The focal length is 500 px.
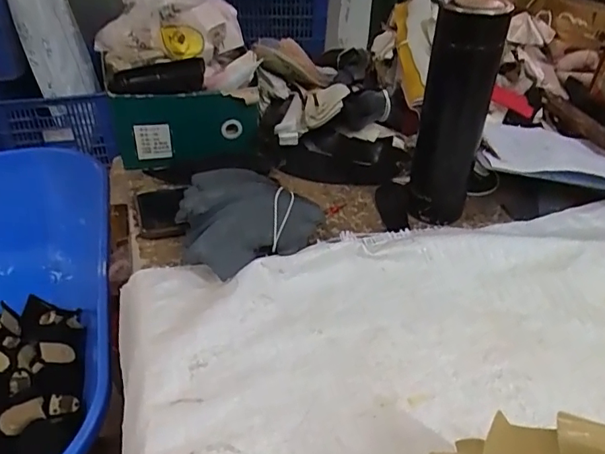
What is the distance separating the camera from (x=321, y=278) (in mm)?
466

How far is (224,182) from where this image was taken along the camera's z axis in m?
0.496

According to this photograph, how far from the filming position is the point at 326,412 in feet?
1.176

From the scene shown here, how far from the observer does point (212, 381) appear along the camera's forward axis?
374 millimetres

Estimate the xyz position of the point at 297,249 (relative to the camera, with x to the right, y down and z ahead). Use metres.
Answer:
(-0.005, 0.021, 0.484)

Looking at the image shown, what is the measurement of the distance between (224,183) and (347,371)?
22.0 cm

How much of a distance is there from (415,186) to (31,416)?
1.530 feet

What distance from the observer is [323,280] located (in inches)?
18.28

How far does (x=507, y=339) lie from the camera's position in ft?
1.405

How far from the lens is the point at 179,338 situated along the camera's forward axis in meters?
0.395

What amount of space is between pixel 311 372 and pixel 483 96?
0.317 metres

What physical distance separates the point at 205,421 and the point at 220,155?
0.381 metres

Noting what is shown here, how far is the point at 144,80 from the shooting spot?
2.094 feet

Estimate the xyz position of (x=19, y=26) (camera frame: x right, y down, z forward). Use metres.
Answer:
(-0.924, -0.654, 1.629)

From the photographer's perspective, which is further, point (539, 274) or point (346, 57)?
point (346, 57)

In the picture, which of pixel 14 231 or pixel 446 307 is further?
pixel 14 231

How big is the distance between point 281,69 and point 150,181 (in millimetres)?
288

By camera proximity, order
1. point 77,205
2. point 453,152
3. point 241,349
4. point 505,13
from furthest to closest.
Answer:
point 77,205 → point 453,152 → point 505,13 → point 241,349

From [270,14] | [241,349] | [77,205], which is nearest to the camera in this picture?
[241,349]

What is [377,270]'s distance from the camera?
1.583 ft

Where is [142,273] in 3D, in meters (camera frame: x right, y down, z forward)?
(-0.148, 0.043, 0.462)

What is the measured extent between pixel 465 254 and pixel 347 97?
288 mm

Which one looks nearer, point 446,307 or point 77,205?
point 446,307
